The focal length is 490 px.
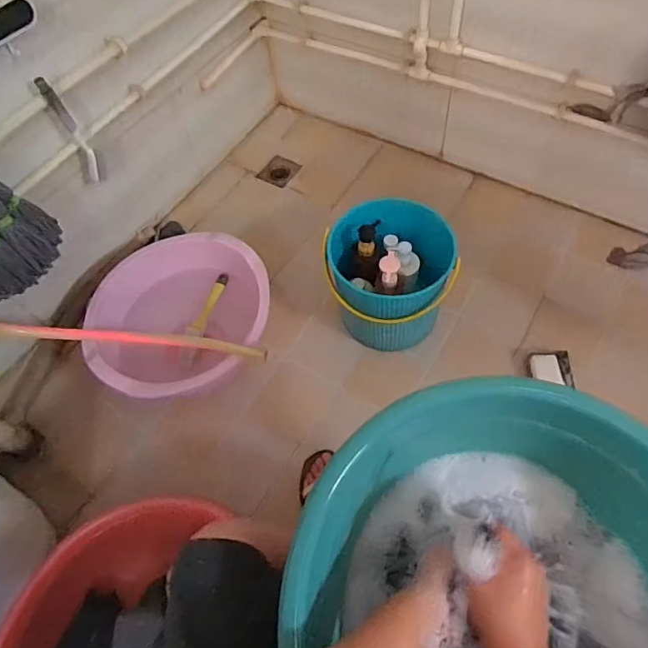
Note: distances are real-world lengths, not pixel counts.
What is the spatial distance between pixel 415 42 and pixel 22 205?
924mm

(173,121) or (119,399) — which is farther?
(173,121)

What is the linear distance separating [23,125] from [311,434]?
83.7 centimetres

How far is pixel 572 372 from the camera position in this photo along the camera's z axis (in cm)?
107.2

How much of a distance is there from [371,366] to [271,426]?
25.6cm

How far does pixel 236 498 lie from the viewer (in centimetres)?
106.2

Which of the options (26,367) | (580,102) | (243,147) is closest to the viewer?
(580,102)

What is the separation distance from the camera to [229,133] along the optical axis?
4.831ft

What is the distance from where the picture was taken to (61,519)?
101.0cm

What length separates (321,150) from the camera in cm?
161.9

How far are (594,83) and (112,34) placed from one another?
1.06 meters

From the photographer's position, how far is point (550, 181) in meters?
1.27

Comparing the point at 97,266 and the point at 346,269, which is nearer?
the point at 346,269

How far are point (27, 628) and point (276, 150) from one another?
134.7 centimetres

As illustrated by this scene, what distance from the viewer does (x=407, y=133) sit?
1.45m

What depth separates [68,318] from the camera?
4.142 ft

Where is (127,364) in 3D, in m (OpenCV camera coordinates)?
(-0.408, 0.081, 1.050)

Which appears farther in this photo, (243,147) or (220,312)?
(243,147)

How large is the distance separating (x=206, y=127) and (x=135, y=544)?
3.507 feet

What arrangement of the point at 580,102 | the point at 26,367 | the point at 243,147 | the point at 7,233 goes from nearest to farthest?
the point at 7,233 < the point at 580,102 < the point at 26,367 < the point at 243,147

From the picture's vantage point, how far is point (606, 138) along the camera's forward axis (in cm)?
109.9

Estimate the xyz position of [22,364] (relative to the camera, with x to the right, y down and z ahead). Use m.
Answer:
(-0.703, 0.090, 1.180)

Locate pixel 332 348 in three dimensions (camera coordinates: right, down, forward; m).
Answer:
(0.022, 0.054, 1.160)
